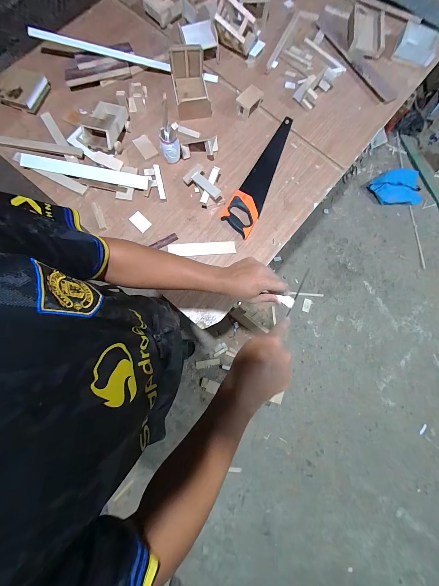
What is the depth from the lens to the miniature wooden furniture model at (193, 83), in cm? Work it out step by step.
Edge pixels: (184, 45), (196, 119)
Actual size across the line of sight: about 27.0 cm
Size in the image = sqrt((196 - 184)^2 + (119 - 45)^2) = 75 px
Focal length: about 230 px
Distance from the camera = focal length * actual size / size in the image = 230 * 27.0 / 75 = 82.8 cm
